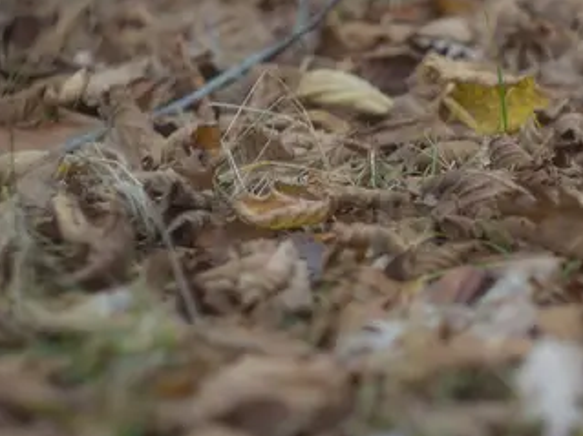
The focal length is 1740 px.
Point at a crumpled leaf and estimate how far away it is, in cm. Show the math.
Position in the image: (485, 95)
Edge pixels: (421, 68), (532, 114)
Span in the image = sqrt((532 - 421)^2 + (114 - 68)^2) = 120 px
True span: about 7.8 cm
Depth = focal length * true span / span in the image = 1740 * 7.8 / 120 = 113.1 cm
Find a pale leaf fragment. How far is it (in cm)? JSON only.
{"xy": [556, 387], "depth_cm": 74.8}
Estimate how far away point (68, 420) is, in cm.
74.4
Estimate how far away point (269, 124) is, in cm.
110.2
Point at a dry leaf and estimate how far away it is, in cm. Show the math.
Position in the image: (342, 92)
Edge pixels: (298, 83), (392, 104)
Span in the image = sqrt((392 - 298)^2 + (104 - 83)^2) = 96 px
True span: about 6.4 cm
Depth = focal length * true span / span in the image = 1740 * 6.4 / 96 = 116.0 cm
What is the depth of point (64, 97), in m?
1.164
